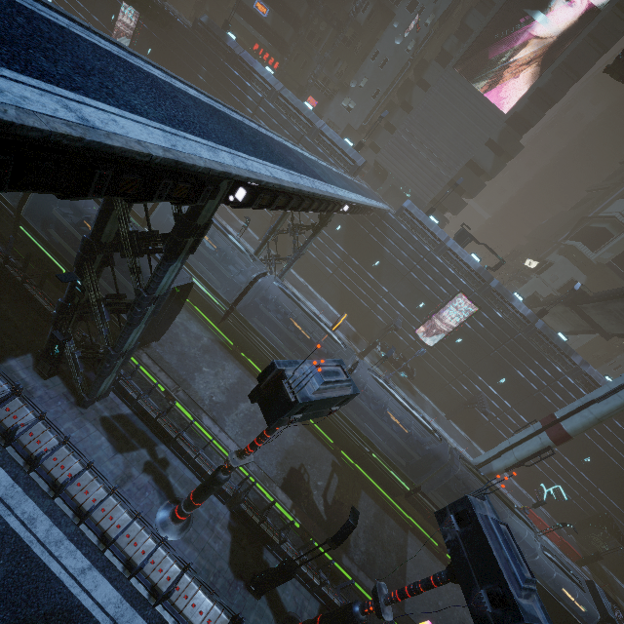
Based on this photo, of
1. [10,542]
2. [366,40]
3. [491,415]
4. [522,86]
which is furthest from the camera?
[522,86]

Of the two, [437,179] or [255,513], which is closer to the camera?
[255,513]

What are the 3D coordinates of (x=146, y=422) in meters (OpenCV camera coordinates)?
(-7.32, 4.90, 13.82)

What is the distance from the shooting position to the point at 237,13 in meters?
40.8

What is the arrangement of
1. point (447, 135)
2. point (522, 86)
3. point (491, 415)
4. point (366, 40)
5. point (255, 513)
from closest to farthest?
point (255, 513) < point (491, 415) < point (447, 135) < point (366, 40) < point (522, 86)

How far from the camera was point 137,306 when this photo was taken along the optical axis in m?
10.2

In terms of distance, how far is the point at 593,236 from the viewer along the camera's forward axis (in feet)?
142

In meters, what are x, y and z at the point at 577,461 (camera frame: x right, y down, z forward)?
(28.07, 15.81, 32.97)

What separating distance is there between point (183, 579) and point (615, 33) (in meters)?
57.9

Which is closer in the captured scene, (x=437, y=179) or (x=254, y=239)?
(x=254, y=239)

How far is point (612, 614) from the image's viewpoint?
18.6m

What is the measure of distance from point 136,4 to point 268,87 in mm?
13852

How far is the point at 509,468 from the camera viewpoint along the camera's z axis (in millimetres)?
21469

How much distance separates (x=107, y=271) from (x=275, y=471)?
1444 cm

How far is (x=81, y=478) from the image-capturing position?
1070 cm

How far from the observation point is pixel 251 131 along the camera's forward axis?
10852mm

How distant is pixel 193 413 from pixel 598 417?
23801mm

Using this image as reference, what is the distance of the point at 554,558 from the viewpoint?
19.2m

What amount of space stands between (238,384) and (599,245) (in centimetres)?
5205

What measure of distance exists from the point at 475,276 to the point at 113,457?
32.4 metres

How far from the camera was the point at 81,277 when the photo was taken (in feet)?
35.9

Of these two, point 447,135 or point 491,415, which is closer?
point 491,415

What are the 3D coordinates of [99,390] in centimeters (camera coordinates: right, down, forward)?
(-855, 317, 1259)
